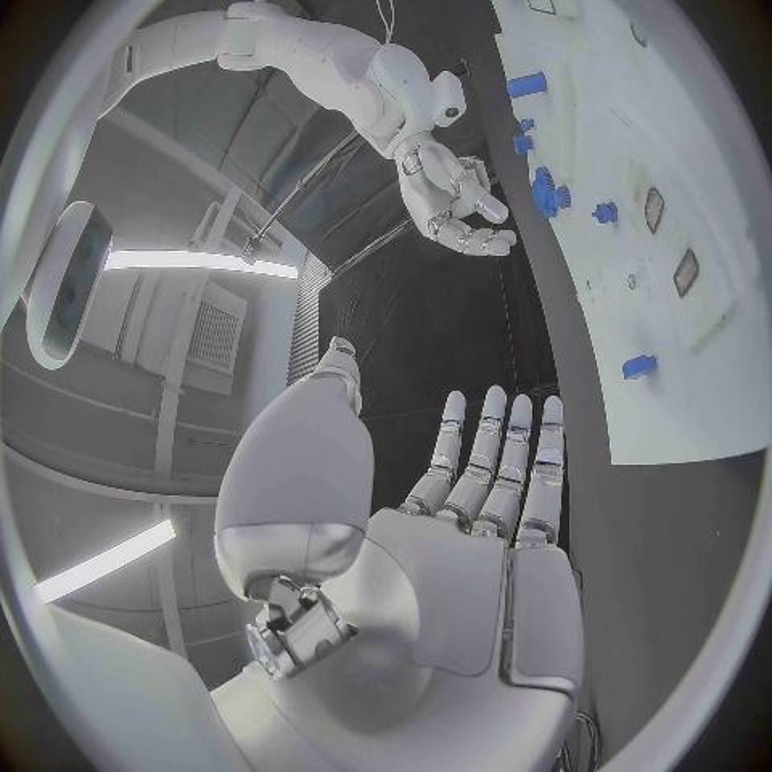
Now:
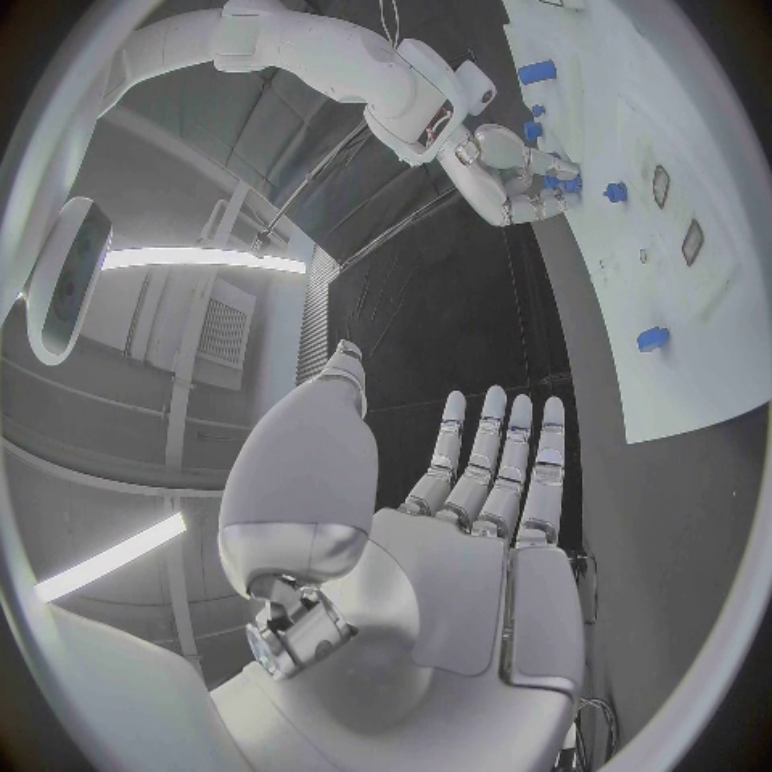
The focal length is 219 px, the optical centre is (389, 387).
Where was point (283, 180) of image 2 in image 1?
[276, 186]
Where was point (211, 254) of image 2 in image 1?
[203, 258]
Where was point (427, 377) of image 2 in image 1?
[416, 386]
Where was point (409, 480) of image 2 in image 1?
[399, 484]
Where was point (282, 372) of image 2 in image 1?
[273, 378]
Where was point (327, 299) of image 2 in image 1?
[318, 306]
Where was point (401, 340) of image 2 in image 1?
[391, 349]
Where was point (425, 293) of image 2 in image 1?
[415, 302]
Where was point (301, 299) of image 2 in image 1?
[292, 305]
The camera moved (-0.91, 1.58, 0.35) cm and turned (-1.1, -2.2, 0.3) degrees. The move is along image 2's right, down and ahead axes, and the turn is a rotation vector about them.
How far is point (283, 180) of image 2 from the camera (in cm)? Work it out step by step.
In image 1: (276, 186)
Lens distortion: too large to triangulate
Estimated depth: about 102.5 cm
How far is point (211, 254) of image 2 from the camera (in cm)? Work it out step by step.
In image 1: (203, 258)
Lens distortion: too large to triangulate
Estimated depth: about 123.2 cm
